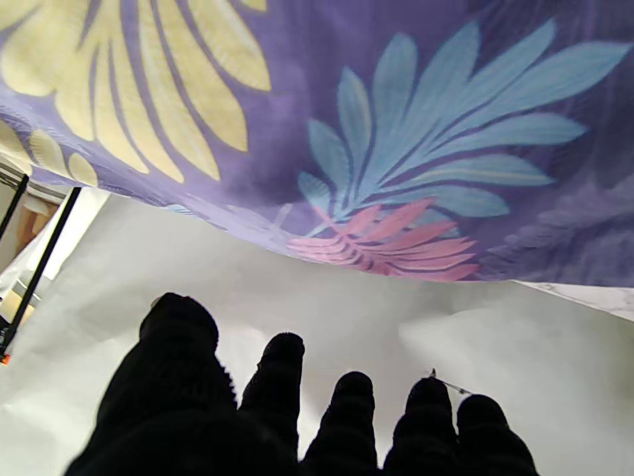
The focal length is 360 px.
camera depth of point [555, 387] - 57.0 centimetres
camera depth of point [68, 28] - 8.7 centimetres
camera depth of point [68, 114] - 10.7 centimetres
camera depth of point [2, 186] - 138.5 centimetres
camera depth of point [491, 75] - 9.4 centimetres
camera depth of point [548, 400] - 56.9 centimetres
